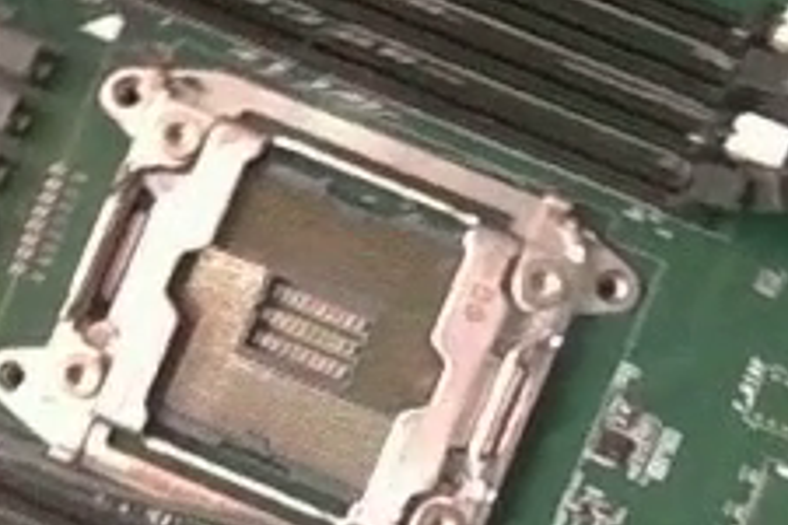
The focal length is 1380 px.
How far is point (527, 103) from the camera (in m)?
0.249
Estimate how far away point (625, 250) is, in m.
0.249
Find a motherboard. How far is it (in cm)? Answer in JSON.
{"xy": [169, 348], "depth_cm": 25.0}
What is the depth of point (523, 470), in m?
0.249
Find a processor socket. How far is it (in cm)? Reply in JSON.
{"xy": [316, 313], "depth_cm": 25.0}
